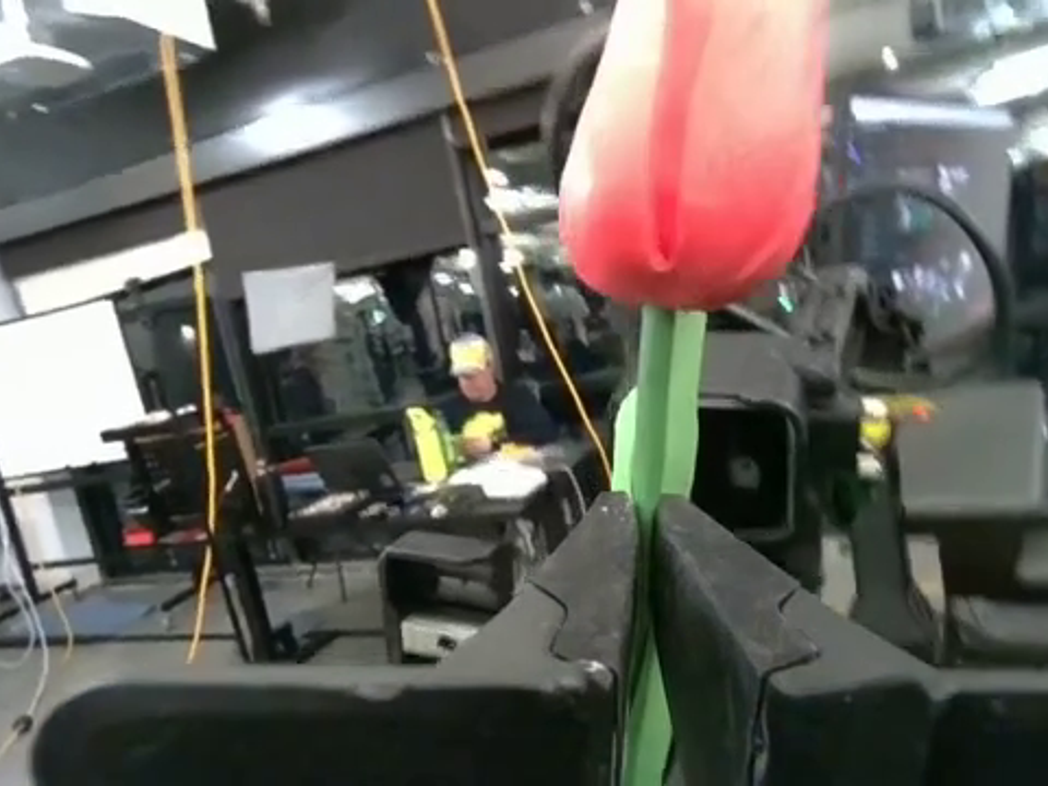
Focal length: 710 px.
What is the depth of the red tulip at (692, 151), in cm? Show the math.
Physical size ≈ 3.2 cm
Opposite edges: (572, 145), (819, 158)
Size in the image = √((819 − 572)² + (158 − 145)²) = 247 px
Depth = focal length × physical size ÷ size in the image = 710 × 3.2 ÷ 247 = 9.2 cm
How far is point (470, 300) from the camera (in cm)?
345.8
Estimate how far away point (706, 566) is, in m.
0.078
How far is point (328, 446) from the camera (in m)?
2.369
